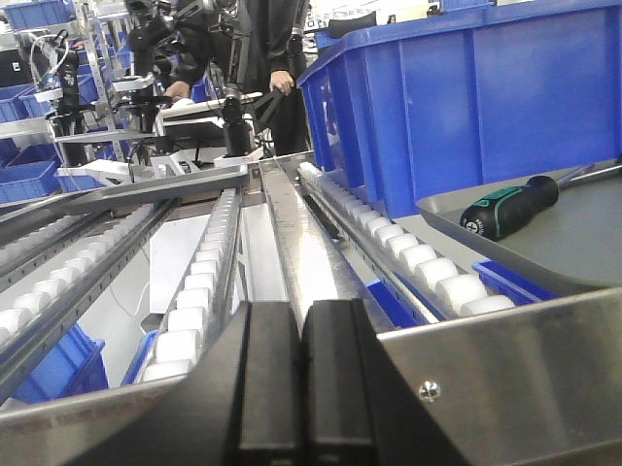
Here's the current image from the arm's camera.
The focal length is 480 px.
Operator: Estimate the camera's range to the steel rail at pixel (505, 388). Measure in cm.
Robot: 19.0 centimetres
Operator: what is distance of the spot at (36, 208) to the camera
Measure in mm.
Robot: 879 millimetres
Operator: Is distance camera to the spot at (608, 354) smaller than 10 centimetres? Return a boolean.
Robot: false
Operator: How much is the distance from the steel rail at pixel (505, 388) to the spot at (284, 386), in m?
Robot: 0.141 metres
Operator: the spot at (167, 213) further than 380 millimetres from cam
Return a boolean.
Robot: true
